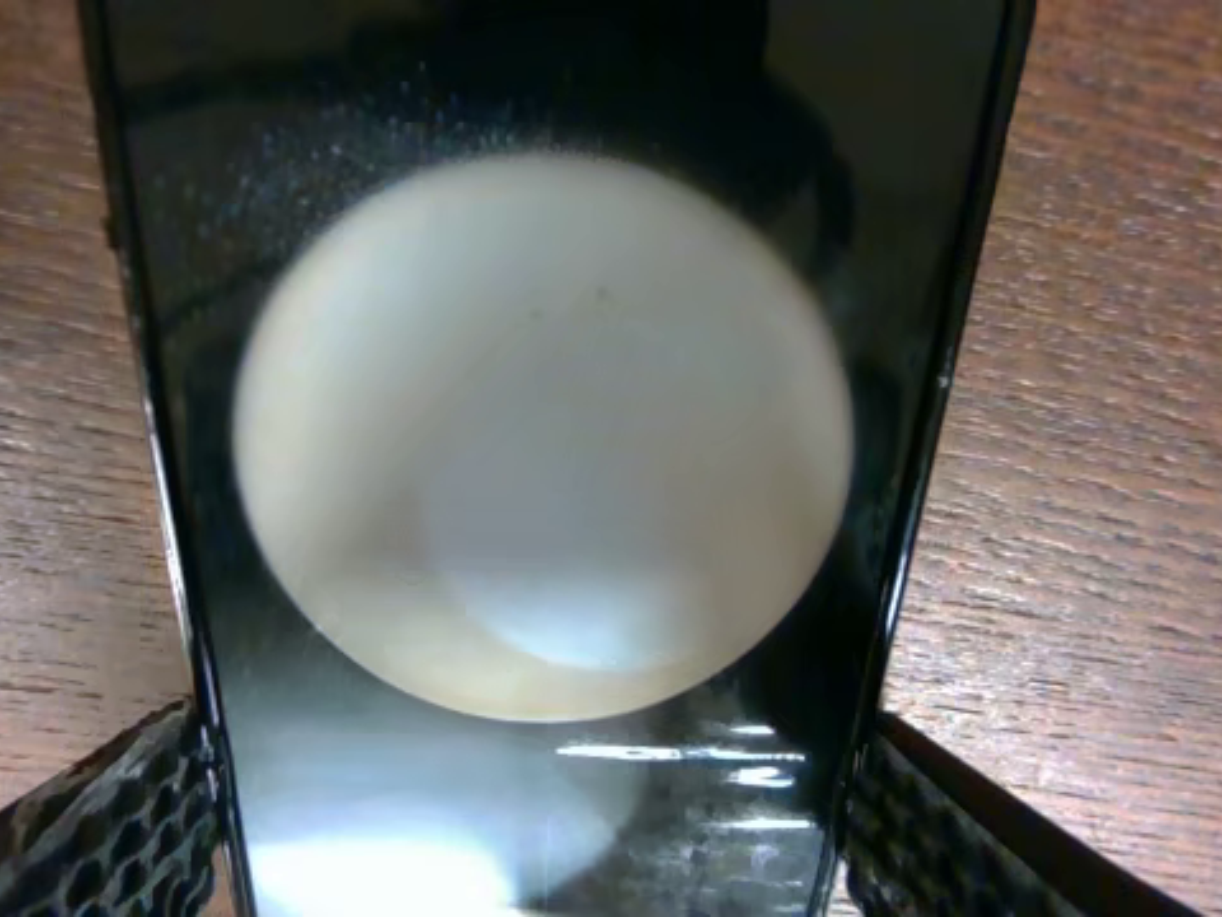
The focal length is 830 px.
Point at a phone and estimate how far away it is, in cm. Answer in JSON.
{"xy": [821, 105], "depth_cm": 7.0}
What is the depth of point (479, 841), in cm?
10.0
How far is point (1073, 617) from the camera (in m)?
0.090
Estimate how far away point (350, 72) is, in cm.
6.9
